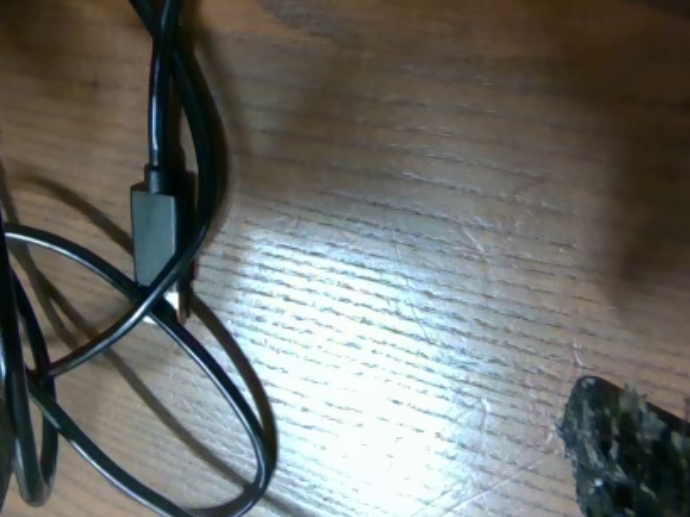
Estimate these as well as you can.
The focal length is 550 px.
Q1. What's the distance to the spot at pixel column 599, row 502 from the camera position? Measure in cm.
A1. roughly 9.1 centimetres

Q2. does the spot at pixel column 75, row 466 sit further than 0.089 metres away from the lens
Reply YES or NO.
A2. YES

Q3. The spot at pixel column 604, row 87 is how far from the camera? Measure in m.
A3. roughly 0.106 metres

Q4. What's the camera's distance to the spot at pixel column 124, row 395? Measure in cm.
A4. roughly 16.3 centimetres

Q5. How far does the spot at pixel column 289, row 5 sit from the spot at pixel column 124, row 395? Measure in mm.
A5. roughly 121 millimetres

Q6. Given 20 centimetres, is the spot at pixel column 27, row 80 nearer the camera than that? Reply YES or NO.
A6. YES

